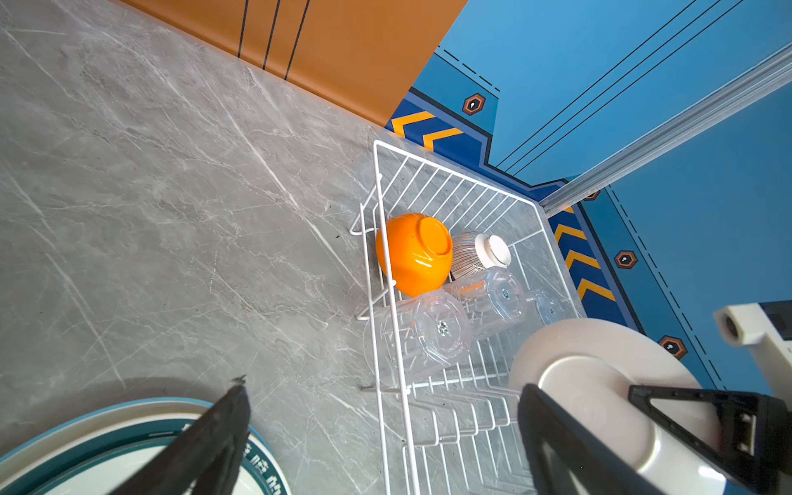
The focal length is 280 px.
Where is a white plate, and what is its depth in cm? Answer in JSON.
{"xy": [584, 358], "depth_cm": 29.5}
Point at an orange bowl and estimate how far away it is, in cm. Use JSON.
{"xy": [419, 238], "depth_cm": 34.3}
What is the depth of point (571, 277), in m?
0.788
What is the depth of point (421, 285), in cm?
35.2
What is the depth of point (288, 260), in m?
0.325
